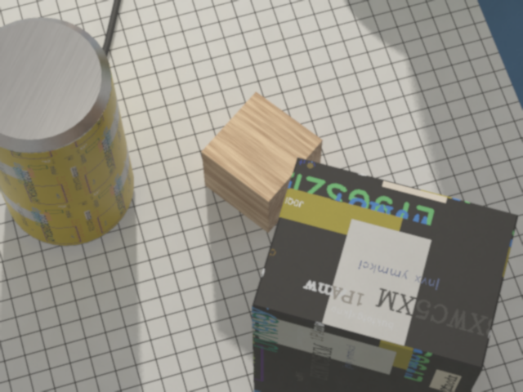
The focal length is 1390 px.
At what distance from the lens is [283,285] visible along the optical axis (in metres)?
0.53

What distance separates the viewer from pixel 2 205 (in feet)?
2.33

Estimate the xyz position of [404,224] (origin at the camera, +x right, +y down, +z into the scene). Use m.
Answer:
(0.056, 0.011, 0.538)

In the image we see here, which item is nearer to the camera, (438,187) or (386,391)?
(386,391)

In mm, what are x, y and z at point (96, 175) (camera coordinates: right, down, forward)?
(-76, -10, 637)

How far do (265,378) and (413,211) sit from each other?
12.1 centimetres

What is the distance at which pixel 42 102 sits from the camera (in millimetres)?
597

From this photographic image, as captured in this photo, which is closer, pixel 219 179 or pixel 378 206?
pixel 378 206

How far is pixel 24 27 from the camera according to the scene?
611 mm

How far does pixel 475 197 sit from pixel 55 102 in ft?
0.76

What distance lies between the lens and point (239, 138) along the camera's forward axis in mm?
679

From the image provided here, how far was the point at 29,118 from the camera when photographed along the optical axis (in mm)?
594

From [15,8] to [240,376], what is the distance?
24.0cm

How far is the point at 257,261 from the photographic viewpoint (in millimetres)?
699

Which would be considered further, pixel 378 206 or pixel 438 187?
pixel 438 187

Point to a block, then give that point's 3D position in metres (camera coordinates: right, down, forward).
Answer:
(257,159), at (-0.002, -0.018, 0.674)

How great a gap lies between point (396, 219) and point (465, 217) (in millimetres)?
27

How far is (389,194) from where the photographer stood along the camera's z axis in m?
0.54

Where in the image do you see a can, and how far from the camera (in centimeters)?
(60,134), 59.2 centimeters
